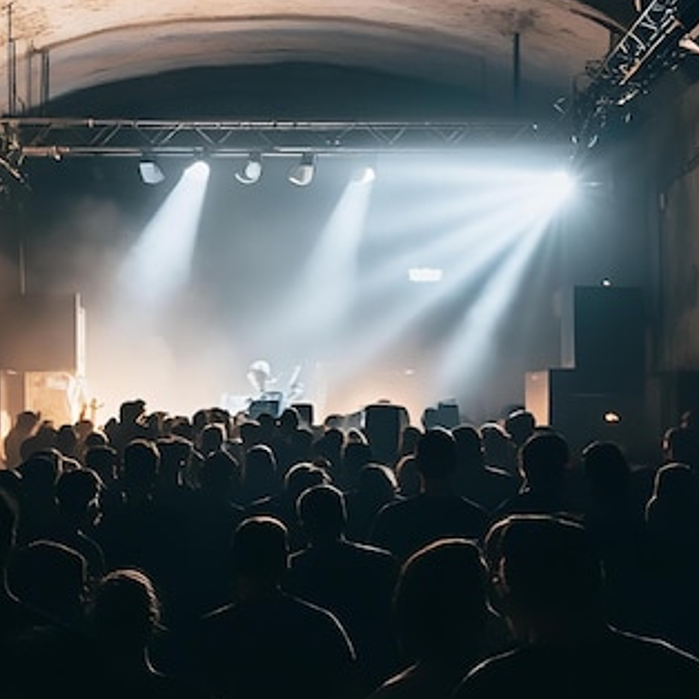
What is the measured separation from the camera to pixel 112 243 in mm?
26871

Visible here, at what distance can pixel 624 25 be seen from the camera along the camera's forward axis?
16220 millimetres

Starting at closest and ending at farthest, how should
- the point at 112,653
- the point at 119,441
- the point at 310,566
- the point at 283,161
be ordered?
the point at 112,653, the point at 310,566, the point at 119,441, the point at 283,161

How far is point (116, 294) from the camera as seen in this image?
2751 centimetres

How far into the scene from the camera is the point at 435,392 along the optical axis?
2871 cm

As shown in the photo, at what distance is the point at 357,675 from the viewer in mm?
4750

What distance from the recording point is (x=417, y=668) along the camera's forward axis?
13.1ft

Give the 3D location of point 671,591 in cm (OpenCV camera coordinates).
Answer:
(127, 95, 627)

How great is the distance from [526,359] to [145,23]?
1061 cm

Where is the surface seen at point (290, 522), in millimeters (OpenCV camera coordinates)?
(-328, 954, 8660)

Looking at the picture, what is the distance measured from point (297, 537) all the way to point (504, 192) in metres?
20.5

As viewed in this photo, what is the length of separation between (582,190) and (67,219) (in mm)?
8661

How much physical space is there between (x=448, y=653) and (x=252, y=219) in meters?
25.7

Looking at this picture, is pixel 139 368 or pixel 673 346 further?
pixel 139 368

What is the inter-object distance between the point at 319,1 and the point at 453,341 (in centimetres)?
1049

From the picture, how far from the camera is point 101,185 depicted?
1041 inches

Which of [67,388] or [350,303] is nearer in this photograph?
[67,388]

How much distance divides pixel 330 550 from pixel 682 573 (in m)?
1.44

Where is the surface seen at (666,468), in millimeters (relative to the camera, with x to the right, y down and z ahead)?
(1439, 540, 7203)

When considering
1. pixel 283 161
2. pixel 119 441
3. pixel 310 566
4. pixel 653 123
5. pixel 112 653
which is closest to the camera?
pixel 112 653

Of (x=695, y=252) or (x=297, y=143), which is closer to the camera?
(x=695, y=252)

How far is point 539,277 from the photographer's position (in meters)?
27.9

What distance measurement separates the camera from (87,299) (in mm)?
26939
